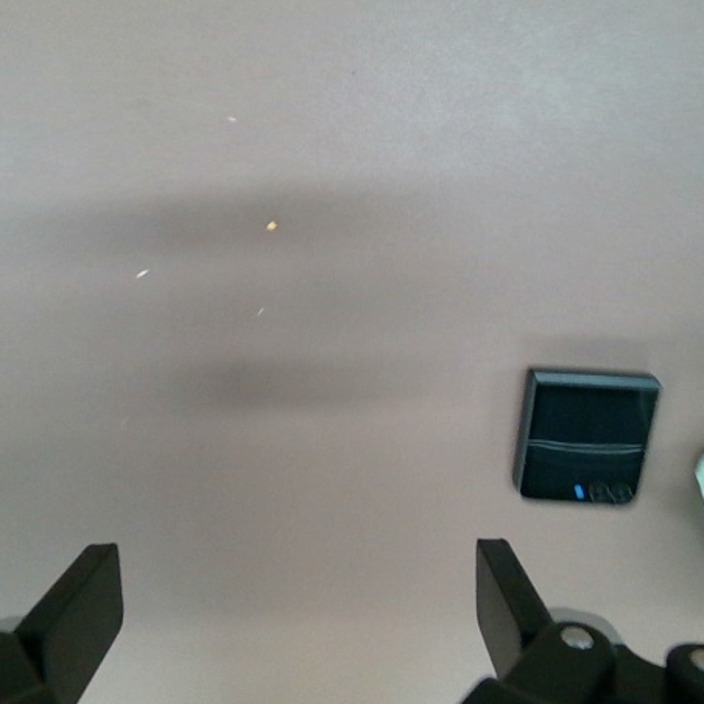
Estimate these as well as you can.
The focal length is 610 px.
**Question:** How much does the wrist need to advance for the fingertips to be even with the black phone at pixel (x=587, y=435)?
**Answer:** ~18.6 cm

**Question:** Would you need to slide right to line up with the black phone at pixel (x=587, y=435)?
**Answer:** yes

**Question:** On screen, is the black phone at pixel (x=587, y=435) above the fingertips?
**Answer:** yes

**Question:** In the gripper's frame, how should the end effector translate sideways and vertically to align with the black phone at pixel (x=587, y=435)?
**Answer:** right by 15.9 cm, down by 2.3 cm

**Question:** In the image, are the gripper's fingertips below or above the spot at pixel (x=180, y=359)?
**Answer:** below

